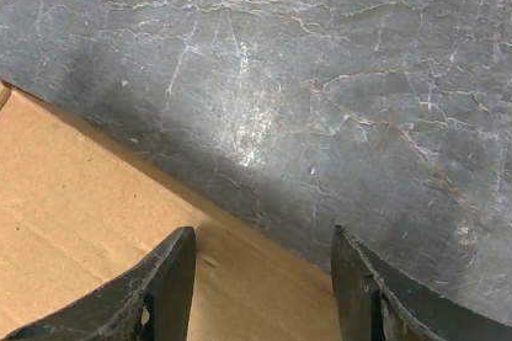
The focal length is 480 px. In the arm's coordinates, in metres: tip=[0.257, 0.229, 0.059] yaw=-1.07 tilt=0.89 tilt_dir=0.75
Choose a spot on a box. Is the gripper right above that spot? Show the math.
Box: pixel (40, 208)
Spot straight below the gripper: (264, 239)
Offset right in the image ~ -0.077 m
Offset up in the image ~ 0.010 m
Image right, in the arm's axes = (cos(yaw), sin(yaw)) = (cos(-1.07), sin(-1.07)) = (0.480, -0.877)
Image up, in the arm's axes = (-sin(yaw), cos(yaw)) = (0.877, 0.480)
Move = offset right * image right + offset up * image up = -0.077 * (0.480, -0.877) + 0.010 * (0.877, 0.480) = (-0.028, 0.072) m
Goal = tip + move = (0.257, 0.229) + (-0.028, 0.072) = (0.229, 0.301) m
Distance to move = sqrt((-0.028)**2 + 0.072**2) = 0.077 m
Lined up (within 0.02 m)? 0.077 >= 0.02, so no
